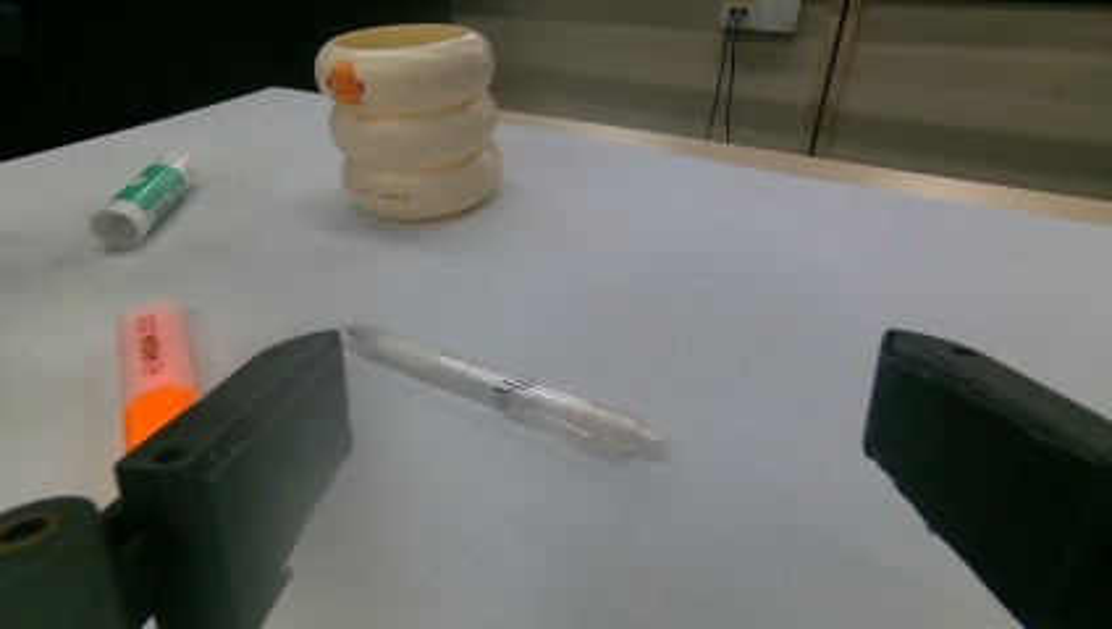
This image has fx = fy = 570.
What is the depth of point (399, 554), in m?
0.17
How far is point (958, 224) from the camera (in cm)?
32.6
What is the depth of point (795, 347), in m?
0.24
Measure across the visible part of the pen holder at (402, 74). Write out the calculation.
True span ≈ 9.4 cm
Edge pixels: (331, 126), (496, 117)
Span in pixels = √((496 − 331)² + (126 − 117)²) = 165 px
